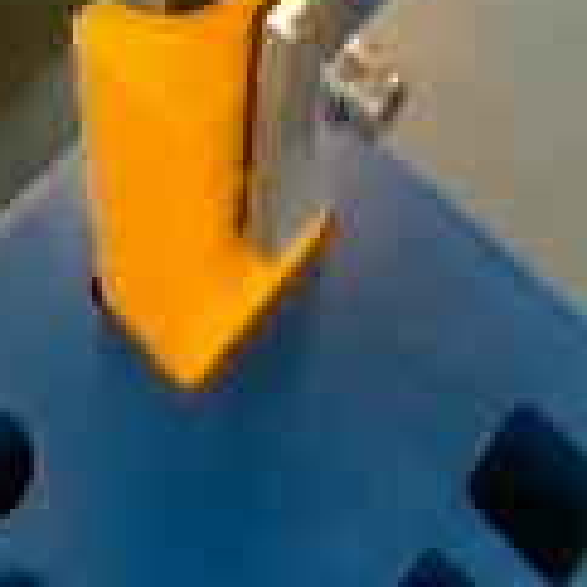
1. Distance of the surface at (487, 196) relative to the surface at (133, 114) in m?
~0.159 metres
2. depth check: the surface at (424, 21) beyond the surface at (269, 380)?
yes
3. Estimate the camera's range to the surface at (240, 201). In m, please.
That's 0.139 metres.
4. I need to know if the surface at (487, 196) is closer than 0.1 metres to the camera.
no
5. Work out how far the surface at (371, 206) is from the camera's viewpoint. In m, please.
Approximately 0.182 metres.
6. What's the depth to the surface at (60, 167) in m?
0.178 metres, roughly.
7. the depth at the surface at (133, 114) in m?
I'd estimate 0.121 metres.
